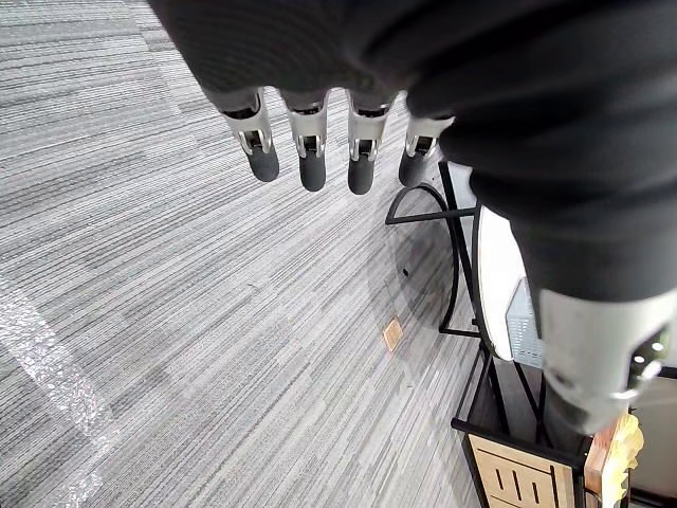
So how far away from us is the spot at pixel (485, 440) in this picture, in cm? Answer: 131.5 cm
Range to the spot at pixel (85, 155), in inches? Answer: 18.6 in
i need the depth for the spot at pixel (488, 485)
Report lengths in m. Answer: 1.464 m
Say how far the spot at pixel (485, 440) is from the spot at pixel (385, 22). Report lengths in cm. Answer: 157.6 cm
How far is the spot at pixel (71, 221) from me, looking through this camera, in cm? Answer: 45.8 cm
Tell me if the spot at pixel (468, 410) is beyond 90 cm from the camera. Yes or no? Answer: yes
